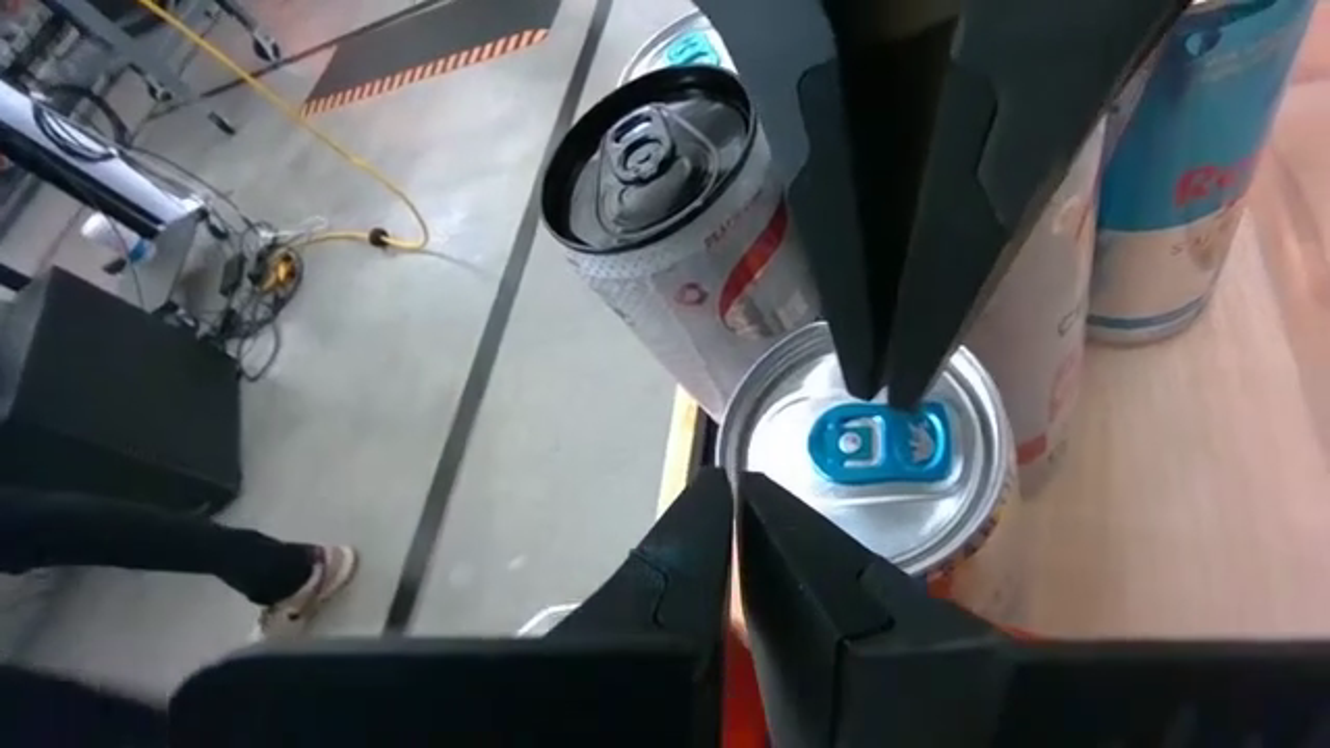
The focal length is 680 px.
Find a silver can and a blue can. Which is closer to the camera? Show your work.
Silver can: at (902, 474), depth ≈ 11.1 cm
Blue can: at (1175, 183), depth ≈ 16.7 cm
Compare the depths: 11.1 < 16.7
Closer to the camera: silver can
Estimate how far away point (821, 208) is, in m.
0.087
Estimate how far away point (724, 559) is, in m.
0.073
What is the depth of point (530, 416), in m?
1.565
